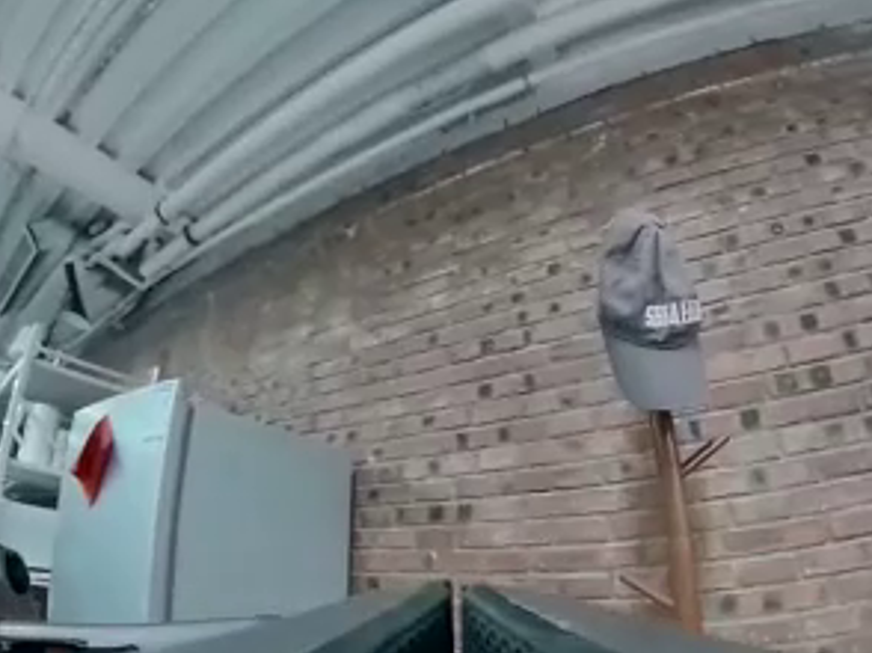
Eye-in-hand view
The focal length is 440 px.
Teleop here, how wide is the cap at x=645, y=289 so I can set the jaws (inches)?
Just about 4.9 in.

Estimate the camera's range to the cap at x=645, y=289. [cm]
52.0 cm or so.

